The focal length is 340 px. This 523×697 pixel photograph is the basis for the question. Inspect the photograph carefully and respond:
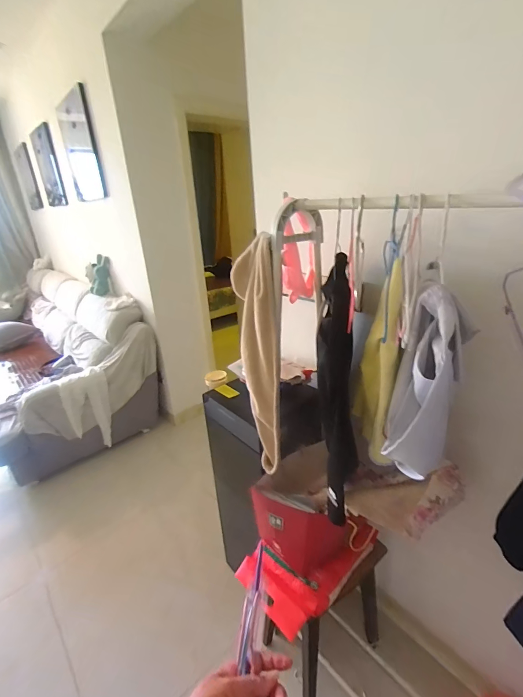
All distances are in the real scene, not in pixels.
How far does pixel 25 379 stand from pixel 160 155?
150.8cm

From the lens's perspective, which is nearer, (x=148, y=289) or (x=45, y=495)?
(x=45, y=495)

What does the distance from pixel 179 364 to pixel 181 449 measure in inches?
20.35

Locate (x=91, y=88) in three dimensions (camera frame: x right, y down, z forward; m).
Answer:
(-0.852, -1.303, 1.695)

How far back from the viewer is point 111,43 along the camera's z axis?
147.5cm

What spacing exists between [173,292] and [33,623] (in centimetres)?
160.9

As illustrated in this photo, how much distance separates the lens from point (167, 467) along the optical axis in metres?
1.976

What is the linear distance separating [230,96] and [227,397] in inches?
67.89

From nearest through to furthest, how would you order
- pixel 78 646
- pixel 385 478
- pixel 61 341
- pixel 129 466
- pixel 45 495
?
pixel 385 478 → pixel 78 646 → pixel 45 495 → pixel 129 466 → pixel 61 341

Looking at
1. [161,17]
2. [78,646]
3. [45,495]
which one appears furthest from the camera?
[45,495]

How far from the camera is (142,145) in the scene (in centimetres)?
175.9

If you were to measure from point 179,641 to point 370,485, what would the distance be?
0.944m

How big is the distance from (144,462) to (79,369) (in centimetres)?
63.9

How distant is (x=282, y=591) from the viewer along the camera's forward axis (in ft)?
2.807

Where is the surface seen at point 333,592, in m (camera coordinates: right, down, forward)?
(0.186, 0.631, 0.874)

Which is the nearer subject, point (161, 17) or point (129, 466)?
point (161, 17)

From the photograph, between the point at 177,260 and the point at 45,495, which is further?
the point at 177,260

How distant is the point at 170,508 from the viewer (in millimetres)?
1909

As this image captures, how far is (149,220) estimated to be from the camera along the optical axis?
1.940 meters

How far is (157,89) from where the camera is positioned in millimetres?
1630

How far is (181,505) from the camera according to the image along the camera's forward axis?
193.3 centimetres

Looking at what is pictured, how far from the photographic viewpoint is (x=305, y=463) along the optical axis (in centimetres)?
127.3

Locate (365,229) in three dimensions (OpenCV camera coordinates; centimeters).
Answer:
(26.0, -29.7, 84.7)
